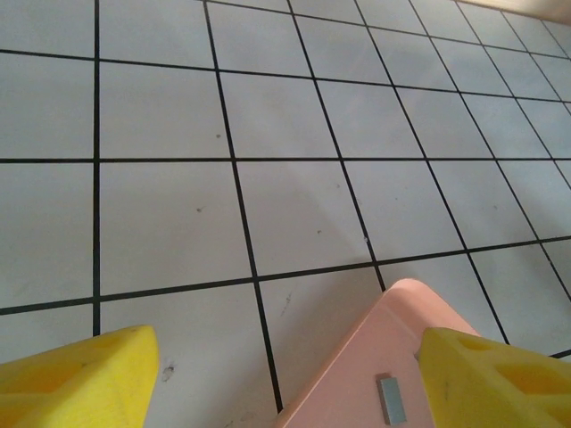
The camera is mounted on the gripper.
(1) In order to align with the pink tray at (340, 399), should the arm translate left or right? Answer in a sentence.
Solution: The pink tray at (340, 399) is positioned to the gripper's right.
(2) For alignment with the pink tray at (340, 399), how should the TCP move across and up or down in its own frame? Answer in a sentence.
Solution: To line the gripper up with the pink tray at (340, 399) in its own frame, it should move 3.4 cm right and 13.2 cm down.
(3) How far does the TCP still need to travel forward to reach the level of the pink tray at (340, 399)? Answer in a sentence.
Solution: Counting only the direction the gripper points, the pink tray at (340, 399) is ahead of the jaw tips by 8.0 cm.
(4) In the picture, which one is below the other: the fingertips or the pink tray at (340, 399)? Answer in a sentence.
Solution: The pink tray at (340, 399) appears below the fingertips in the picture.
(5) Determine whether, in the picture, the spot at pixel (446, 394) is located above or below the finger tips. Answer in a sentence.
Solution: In the picture, the spot at pixel (446, 394) is below the finger tips.
